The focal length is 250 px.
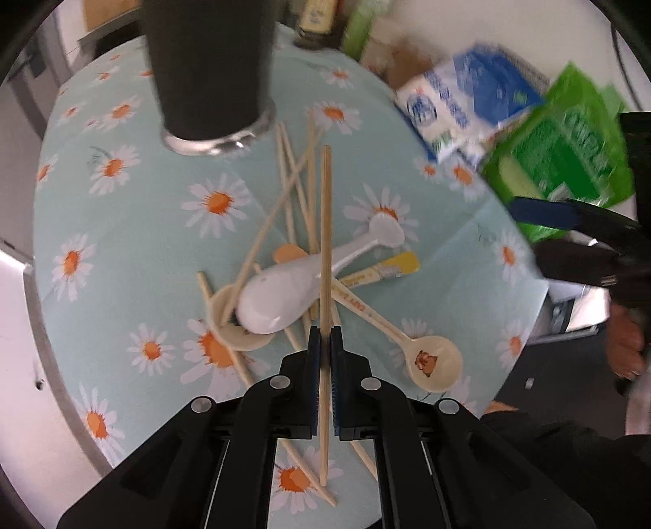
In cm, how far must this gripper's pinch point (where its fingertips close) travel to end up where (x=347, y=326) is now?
4.0

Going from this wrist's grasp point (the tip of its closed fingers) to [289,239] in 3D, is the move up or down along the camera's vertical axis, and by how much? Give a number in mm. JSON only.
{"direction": "up", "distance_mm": 58}

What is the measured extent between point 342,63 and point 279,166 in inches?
9.38

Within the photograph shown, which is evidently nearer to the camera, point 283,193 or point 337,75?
point 283,193

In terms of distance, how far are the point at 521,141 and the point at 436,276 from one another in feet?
0.677

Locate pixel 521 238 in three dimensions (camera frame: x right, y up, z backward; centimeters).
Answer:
(24.3, 4.2, -24.4)

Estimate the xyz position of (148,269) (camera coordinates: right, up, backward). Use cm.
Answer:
(-12.8, 0.2, -14.8)

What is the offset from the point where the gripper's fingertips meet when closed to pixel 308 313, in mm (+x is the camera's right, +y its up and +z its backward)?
(-12, 8, -33)

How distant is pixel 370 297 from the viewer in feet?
0.582

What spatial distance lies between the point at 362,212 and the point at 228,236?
0.347ft

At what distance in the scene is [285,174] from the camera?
7.61 inches

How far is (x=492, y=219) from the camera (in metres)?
0.238

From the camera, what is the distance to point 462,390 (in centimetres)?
17.1

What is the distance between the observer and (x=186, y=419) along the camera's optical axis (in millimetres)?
57

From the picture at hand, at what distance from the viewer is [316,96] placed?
0.234 m

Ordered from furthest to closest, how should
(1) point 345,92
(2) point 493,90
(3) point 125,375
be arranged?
1. (1) point 345,92
2. (2) point 493,90
3. (3) point 125,375

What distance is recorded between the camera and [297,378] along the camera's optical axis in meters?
0.083

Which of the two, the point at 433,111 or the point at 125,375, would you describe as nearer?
the point at 125,375

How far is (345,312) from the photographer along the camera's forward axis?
0.560 ft

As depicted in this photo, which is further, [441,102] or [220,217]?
[441,102]

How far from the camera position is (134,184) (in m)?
0.162

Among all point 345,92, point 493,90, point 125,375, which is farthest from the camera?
point 345,92

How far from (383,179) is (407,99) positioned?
131mm

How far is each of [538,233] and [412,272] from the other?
8.55 inches

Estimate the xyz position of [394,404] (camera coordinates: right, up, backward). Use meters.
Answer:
(0.021, -0.041, -0.068)

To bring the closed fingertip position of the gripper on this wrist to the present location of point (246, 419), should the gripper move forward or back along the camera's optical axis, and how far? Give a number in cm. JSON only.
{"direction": "back", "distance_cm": 7.1}

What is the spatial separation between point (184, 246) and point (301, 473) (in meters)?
0.179
